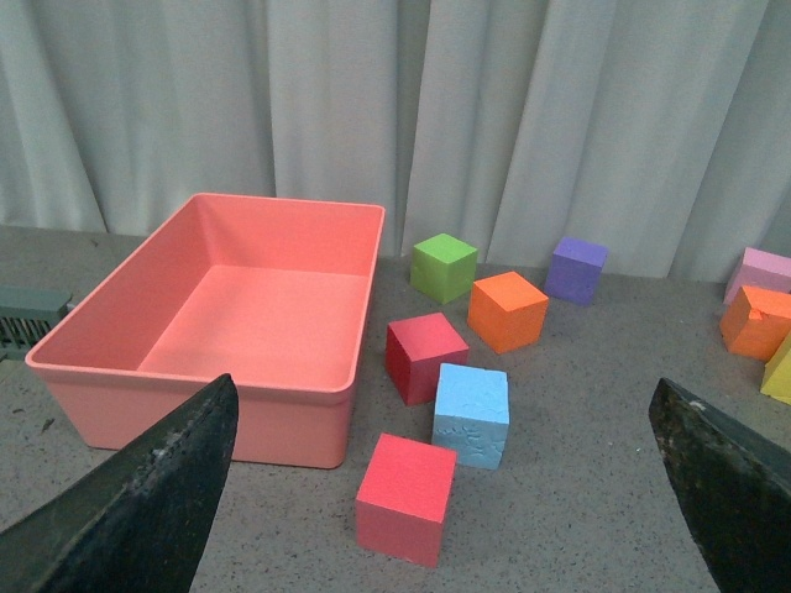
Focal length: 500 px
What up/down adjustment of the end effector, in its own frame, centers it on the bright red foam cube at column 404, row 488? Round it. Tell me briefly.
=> Move the gripper 8 inches down.
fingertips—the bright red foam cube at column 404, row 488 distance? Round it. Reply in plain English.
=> About 10 inches from the bright red foam cube at column 404, row 488.
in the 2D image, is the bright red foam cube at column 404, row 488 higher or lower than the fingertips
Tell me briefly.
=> In the 2D image, the bright red foam cube at column 404, row 488 appears lower than the fingertips.
